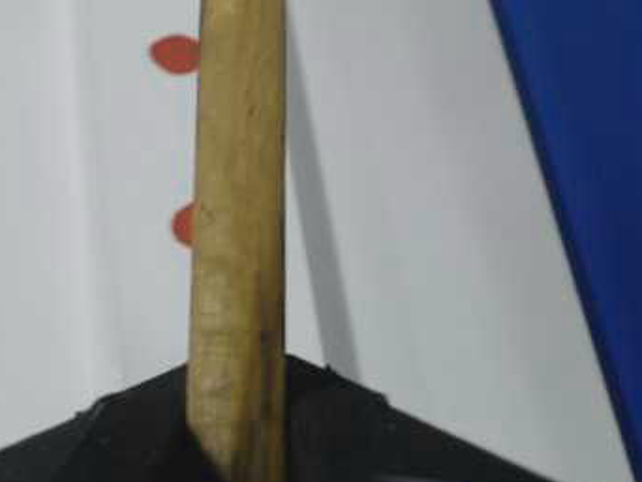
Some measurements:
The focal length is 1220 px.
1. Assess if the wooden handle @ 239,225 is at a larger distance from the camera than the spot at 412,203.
No
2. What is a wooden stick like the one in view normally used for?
As a handle or for building
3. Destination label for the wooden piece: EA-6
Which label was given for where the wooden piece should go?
EA-6
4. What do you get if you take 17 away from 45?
28
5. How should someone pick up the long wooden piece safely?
Grip it firmly around the middle of its sides and watch for splinters.
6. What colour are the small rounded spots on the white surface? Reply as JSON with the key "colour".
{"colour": "red"}
